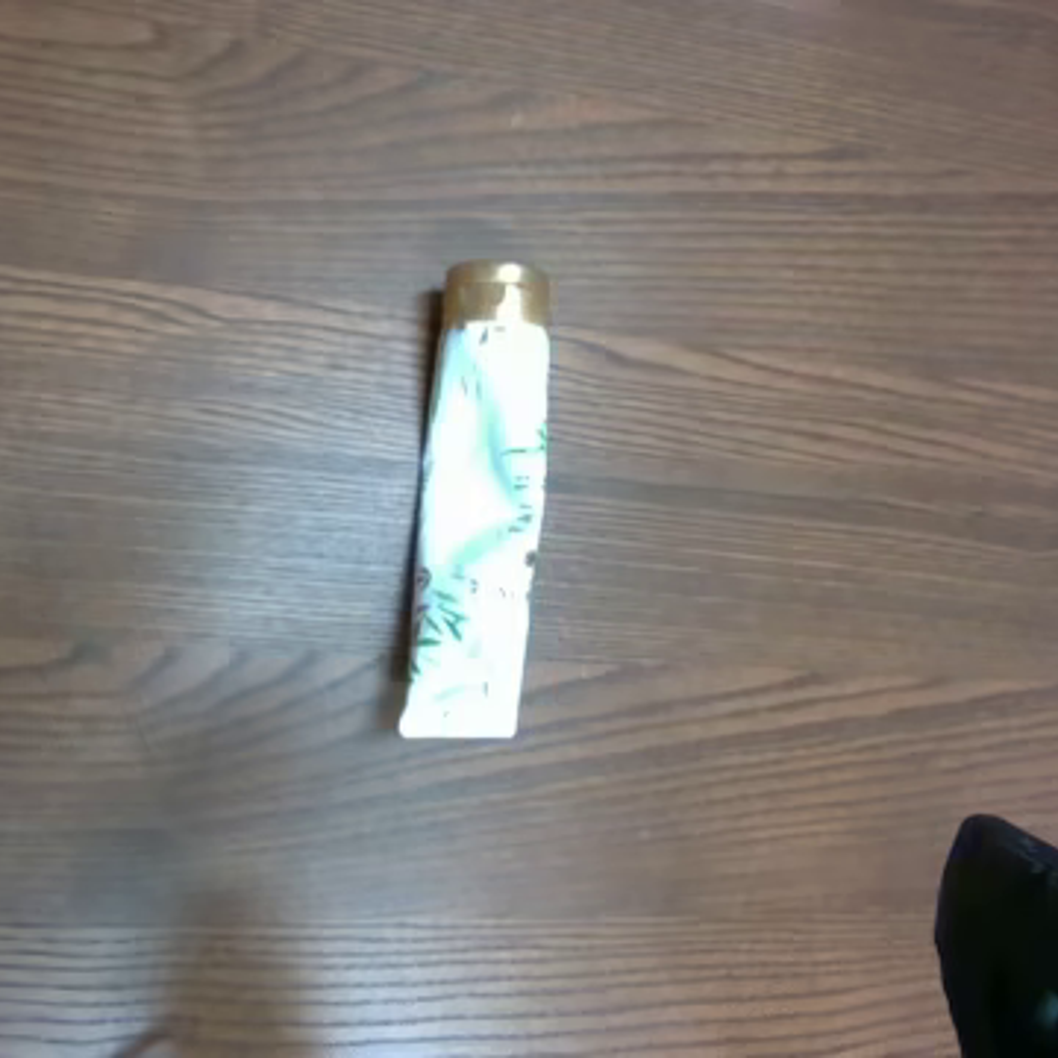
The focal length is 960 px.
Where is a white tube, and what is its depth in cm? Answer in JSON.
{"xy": [486, 442], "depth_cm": 41.9}
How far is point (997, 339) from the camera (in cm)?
52.8
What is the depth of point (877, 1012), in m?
0.486
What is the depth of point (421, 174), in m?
0.462
